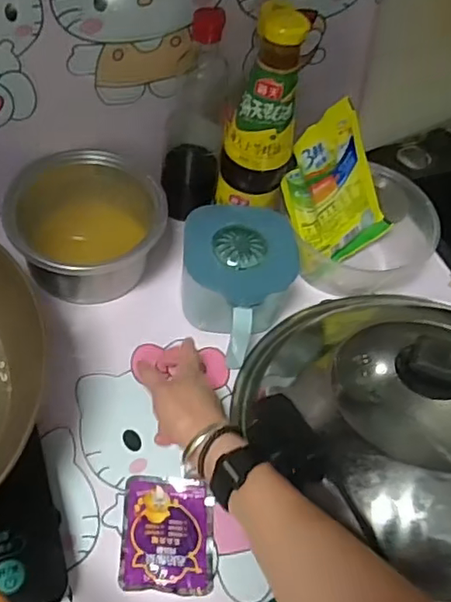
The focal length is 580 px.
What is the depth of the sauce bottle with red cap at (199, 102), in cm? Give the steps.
Edges: (213, 7), (182, 222)
Physical span ≈ 22.4 cm
Apparent span = √((213 − 182)² + (222 − 7)²) = 217 px
Distance from the camera = focal length × physical span / apparent span = 580 × 22.4 / 217 = 59.9 cm
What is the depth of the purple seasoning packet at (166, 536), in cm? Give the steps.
Edges: (173, 478), (173, 594)
Physical span ≈ 9.8 cm
Apparent span = 594 − 478 = 116 px
Distance from the camera = focal length × physical span / apparent span = 580 × 9.8 / 116 = 49.0 cm
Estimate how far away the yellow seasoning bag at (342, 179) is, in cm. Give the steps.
Edges: (311, 125), (351, 257)
Physical span ≈ 15.0 cm
Apparent span = √((351 − 311)² + (257 − 125)²) = 138 px
Distance from the camera = focal length × physical span / apparent span = 580 × 15.0 / 138 = 63.0 cm
